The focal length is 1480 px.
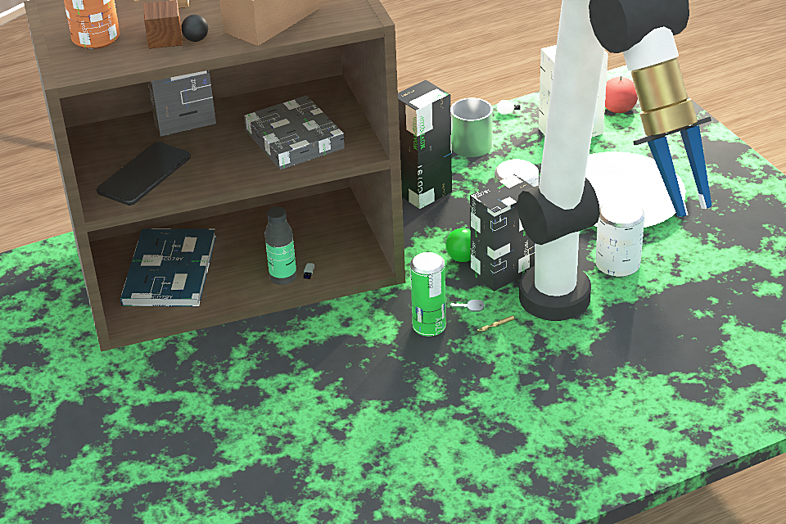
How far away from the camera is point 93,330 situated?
237.9 centimetres

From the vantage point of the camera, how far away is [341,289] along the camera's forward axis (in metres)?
2.41

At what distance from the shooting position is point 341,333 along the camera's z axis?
2350 millimetres

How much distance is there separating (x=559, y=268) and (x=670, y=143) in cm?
53.9

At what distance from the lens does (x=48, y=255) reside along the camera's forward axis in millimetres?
2536

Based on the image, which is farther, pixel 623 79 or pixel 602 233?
pixel 623 79

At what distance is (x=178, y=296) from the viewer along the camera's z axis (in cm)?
238.4

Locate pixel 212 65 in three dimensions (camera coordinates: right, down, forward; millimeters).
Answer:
(-255, -278, 2093)

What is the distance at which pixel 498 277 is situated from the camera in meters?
2.40

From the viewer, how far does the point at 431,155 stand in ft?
8.38

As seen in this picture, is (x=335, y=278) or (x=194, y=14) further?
(x=335, y=278)

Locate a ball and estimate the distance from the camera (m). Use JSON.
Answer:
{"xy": [458, 245], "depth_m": 2.444}

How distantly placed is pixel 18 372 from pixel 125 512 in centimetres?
36.2

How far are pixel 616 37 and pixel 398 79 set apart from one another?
229.8cm

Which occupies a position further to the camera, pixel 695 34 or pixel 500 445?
pixel 695 34

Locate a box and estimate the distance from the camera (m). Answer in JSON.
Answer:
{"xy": [425, 143], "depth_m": 2.528}

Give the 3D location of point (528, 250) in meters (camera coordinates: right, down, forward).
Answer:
(0.221, -0.018, 2.419)

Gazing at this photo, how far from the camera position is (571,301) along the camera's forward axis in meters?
2.34

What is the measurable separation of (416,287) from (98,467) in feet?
1.79
